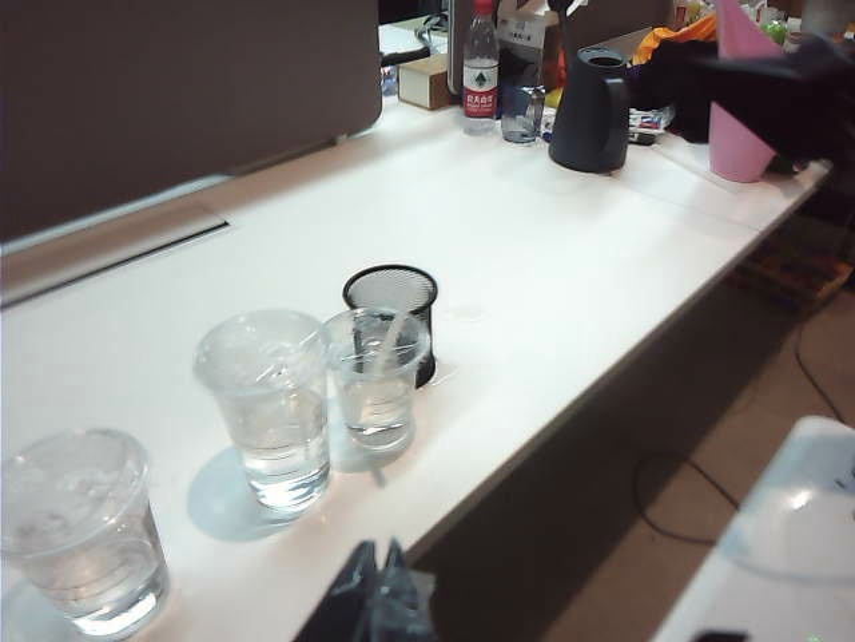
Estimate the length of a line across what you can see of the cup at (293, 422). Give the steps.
Actual span ≈ 15.9 cm
Edge pixels: (241, 314), (325, 486)
Span in pixels = √((325 − 241)² + (486 − 314)²) = 191 px
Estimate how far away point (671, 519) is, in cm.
134.9
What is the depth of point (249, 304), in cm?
73.6
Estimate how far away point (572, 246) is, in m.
0.85
